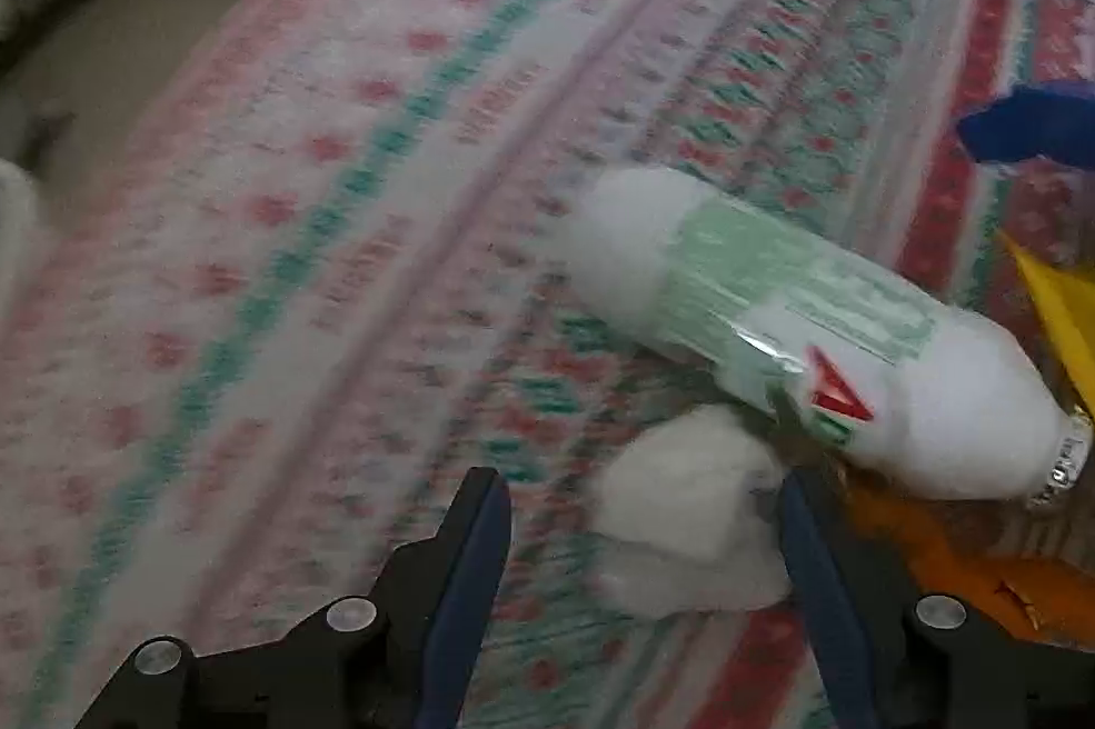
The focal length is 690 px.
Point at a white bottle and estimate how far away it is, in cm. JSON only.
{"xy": [917, 388], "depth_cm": 11.4}
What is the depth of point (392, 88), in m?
0.216
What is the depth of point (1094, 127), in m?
0.117
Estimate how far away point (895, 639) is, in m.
0.071
